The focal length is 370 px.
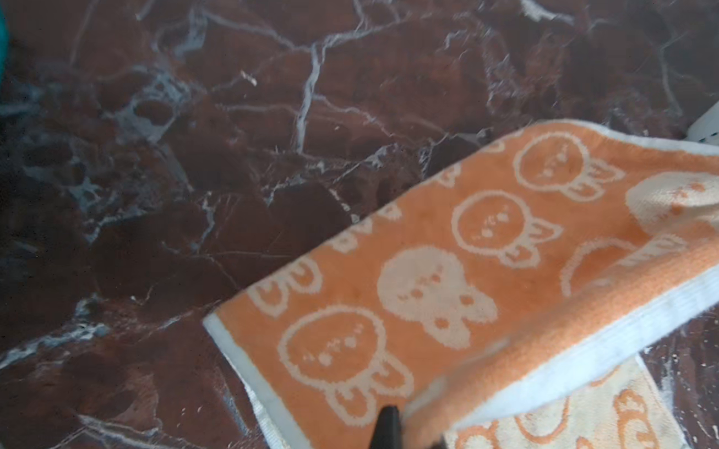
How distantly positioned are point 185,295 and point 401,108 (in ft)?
0.605

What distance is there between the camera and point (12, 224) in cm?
21.4

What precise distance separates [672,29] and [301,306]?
0.525m

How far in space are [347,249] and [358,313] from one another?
0.042 metres

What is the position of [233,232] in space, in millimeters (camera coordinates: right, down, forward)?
(-73, 4, 234)

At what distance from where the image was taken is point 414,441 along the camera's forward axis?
80mm

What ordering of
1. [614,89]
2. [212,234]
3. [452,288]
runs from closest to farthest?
[452,288]
[212,234]
[614,89]

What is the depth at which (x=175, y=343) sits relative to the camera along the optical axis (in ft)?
0.703

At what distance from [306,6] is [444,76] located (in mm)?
117

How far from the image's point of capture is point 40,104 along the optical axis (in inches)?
9.05

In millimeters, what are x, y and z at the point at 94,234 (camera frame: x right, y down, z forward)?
(-138, 5, 220)

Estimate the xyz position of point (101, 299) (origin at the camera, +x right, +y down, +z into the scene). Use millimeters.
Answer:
(-130, 36, 213)

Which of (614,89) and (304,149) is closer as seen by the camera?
(304,149)

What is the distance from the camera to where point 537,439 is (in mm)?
240

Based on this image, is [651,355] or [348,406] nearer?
[348,406]

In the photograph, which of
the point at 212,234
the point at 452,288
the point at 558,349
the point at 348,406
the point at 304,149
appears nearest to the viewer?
the point at 558,349

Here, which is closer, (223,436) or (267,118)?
(223,436)

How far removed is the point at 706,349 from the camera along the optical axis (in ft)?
0.964

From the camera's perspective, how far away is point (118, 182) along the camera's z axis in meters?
0.228

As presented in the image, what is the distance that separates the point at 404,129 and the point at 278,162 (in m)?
0.095

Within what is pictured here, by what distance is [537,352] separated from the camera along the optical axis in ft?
0.380

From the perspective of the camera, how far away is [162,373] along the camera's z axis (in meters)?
0.210

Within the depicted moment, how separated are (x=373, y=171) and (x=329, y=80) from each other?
2.80 inches
